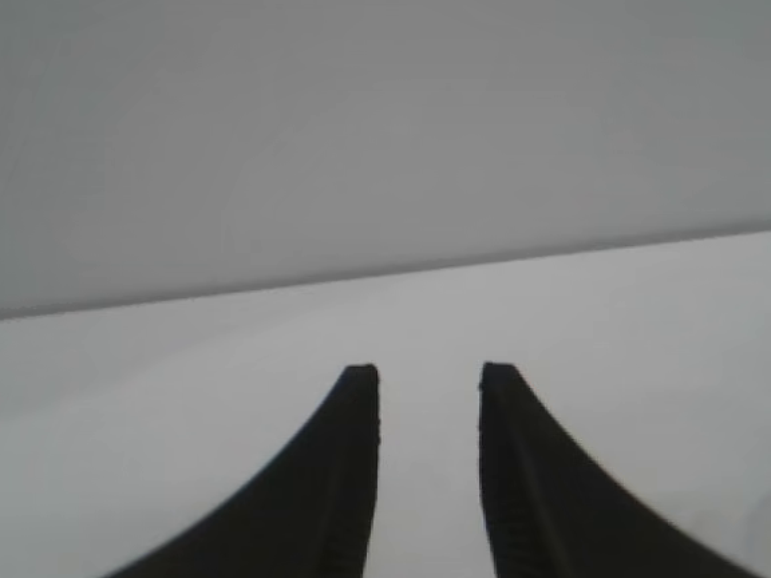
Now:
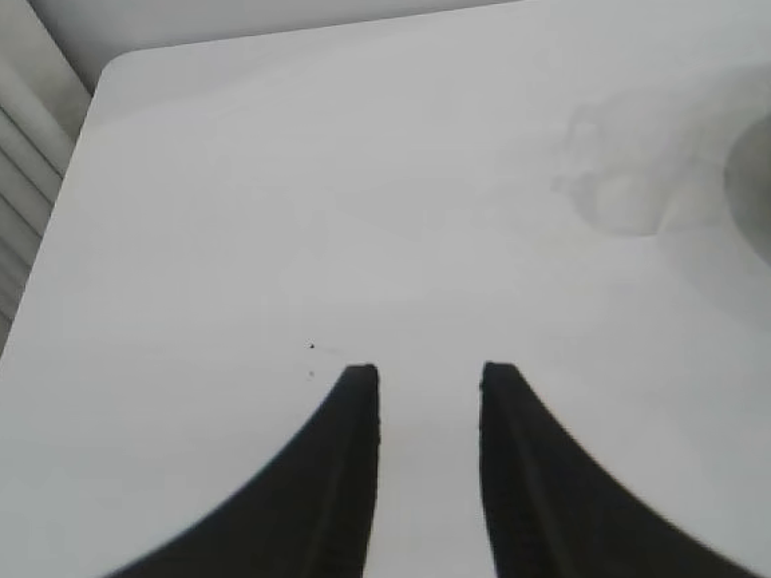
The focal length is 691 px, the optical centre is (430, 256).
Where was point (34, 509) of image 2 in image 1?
out of view
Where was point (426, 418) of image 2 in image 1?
out of view
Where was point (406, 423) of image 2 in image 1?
out of view
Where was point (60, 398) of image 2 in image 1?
out of view
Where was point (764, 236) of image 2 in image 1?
out of view
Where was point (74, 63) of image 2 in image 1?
out of view
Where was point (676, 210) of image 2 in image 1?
out of view
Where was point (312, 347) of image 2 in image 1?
out of view
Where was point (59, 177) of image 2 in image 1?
out of view
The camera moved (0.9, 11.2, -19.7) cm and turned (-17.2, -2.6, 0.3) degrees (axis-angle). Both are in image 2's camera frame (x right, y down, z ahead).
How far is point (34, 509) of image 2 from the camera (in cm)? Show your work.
Match in image 1: out of view, so can't triangulate
Estimated depth: about 39.6 cm
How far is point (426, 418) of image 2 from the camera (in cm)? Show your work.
Match in image 1: out of view, so can't triangulate
Estimated depth: about 40.4 cm
